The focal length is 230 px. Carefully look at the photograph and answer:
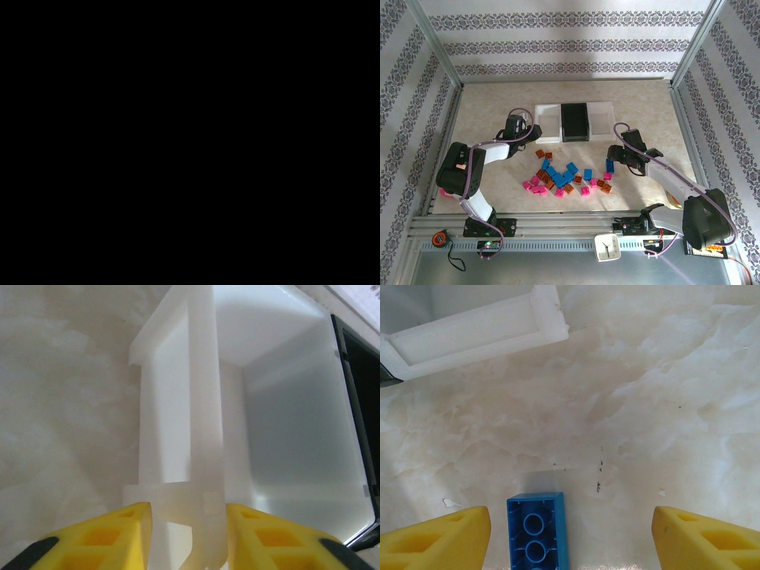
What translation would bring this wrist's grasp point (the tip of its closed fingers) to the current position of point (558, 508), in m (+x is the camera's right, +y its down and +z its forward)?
(-0.008, 0.012, 0.050)

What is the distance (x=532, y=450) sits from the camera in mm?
166

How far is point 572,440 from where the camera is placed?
0.161 meters

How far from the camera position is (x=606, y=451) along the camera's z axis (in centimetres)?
15.5

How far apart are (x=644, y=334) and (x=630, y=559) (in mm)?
147

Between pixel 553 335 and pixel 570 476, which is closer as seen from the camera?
pixel 553 335

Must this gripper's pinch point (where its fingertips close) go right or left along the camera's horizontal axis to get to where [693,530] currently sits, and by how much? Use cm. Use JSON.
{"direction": "right", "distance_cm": 3.6}

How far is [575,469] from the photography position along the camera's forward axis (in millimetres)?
159

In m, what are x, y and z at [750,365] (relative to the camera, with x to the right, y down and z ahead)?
(0.110, -0.039, 0.141)

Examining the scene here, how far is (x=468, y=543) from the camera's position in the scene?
0.075 metres

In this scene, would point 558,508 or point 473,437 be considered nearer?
point 558,508

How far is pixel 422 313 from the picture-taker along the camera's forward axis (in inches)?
6.96

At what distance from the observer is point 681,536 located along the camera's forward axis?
0.071 metres

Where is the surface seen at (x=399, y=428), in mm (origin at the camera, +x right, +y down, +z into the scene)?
(-141, -1, 191)

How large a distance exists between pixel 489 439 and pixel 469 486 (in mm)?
38

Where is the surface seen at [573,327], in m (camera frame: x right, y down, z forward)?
(0.003, -0.073, 0.166)

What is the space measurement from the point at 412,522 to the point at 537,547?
109 mm

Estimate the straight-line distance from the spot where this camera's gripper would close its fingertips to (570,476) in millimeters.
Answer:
66

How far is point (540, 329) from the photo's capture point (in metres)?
0.135

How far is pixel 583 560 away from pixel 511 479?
0.073 m

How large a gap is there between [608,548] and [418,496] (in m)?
0.150

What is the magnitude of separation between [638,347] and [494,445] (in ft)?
0.402

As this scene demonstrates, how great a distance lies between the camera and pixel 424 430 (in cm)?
18.6

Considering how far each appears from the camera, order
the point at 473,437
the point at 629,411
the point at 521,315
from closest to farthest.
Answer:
the point at 521,315, the point at 629,411, the point at 473,437

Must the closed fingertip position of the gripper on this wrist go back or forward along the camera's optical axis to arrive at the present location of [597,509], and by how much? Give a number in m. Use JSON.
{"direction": "forward", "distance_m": 0.061}

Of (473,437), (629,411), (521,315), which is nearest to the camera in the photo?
(521,315)

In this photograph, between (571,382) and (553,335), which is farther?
(571,382)
